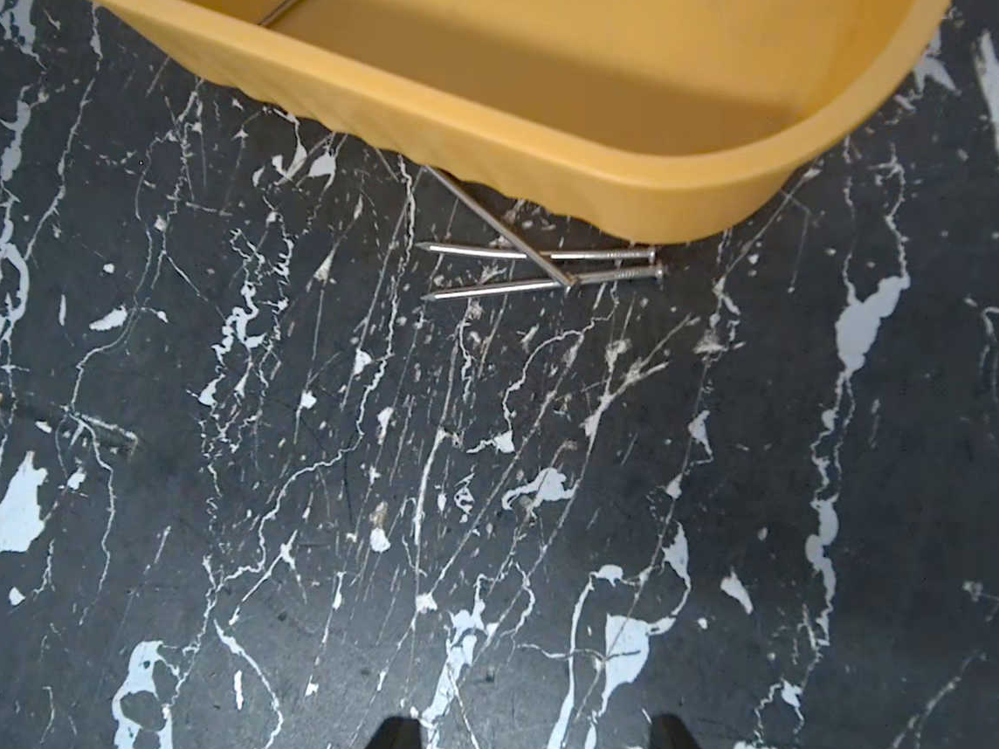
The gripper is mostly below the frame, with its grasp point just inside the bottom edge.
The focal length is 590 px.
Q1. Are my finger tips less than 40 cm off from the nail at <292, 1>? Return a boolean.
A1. true

